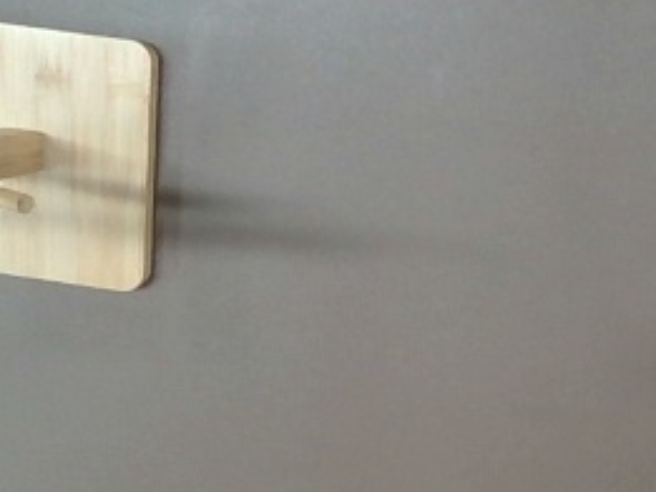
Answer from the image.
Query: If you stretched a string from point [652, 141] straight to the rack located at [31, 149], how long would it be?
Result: 38.2 cm
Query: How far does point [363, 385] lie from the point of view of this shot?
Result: 65.0 cm
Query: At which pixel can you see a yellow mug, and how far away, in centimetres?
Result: The camera can't see the yellow mug from here.
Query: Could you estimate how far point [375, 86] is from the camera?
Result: 61.3 cm
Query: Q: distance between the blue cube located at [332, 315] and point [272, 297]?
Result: I'd need a view that shows the blue cube, and this one doesn't.
